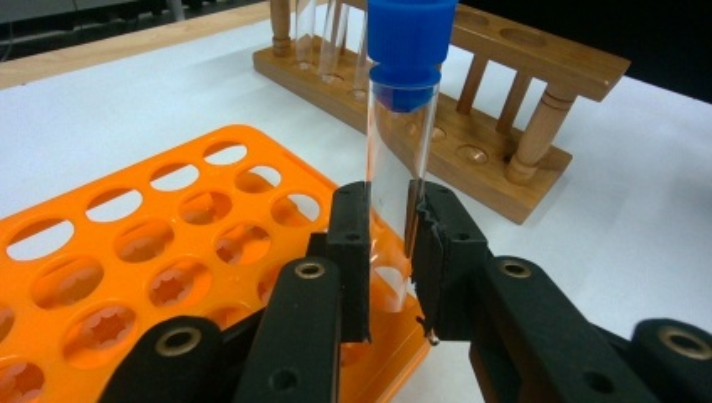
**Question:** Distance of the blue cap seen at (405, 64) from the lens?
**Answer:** About 6.1 centimetres from the camera.

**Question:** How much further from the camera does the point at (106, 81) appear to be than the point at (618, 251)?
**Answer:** My estimate is 8.1 centimetres.

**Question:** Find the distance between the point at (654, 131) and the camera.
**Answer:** Roughly 28.4 centimetres.

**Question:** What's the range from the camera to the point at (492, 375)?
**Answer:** Approximately 6.5 centimetres.

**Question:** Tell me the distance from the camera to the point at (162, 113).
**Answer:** 25.0 centimetres or so.

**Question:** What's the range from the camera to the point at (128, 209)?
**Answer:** Roughly 19.0 centimetres from the viewpoint.

